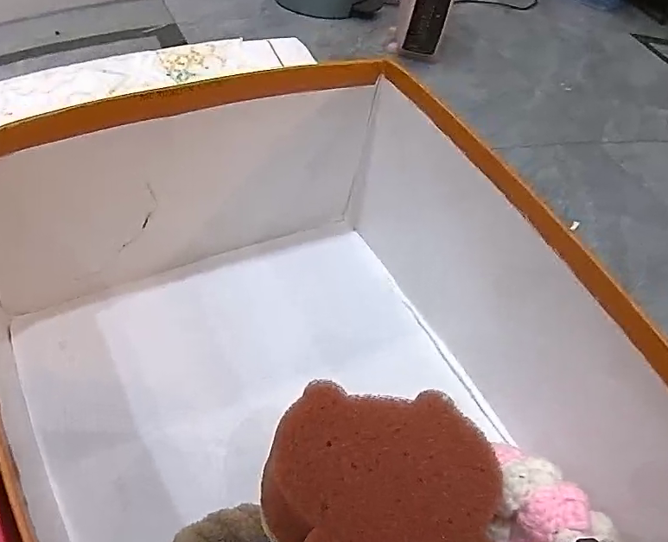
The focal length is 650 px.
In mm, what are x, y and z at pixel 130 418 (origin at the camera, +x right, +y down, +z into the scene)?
(-92, 62, 272)

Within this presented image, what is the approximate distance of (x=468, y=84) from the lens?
4.730ft

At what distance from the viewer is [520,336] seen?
294 mm

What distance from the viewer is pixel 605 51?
1801mm

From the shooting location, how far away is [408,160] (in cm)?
33.0

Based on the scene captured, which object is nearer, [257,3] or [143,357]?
[143,357]

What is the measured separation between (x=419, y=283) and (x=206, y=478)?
6.19 inches

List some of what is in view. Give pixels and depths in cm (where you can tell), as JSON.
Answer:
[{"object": "tan plush toy", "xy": [212, 539]}, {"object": "orange-rimmed cardboard box", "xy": [596, 272]}, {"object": "pink-and-white crocheted toy", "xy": [544, 505]}, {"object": "small pink heater", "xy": [428, 9], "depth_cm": 134.1}]

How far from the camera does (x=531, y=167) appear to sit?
1.248m

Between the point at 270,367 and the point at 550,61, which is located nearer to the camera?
the point at 270,367

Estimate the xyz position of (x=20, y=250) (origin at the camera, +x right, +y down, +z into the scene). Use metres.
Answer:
(-0.146, -0.015, 0.275)

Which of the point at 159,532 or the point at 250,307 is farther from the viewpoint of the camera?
the point at 250,307

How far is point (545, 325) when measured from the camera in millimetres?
279

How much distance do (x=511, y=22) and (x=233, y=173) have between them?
1713mm

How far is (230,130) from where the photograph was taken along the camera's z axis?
11.69 inches

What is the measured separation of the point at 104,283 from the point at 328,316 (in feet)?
0.389

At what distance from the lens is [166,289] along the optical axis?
0.327 metres

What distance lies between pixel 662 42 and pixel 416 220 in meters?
2.196
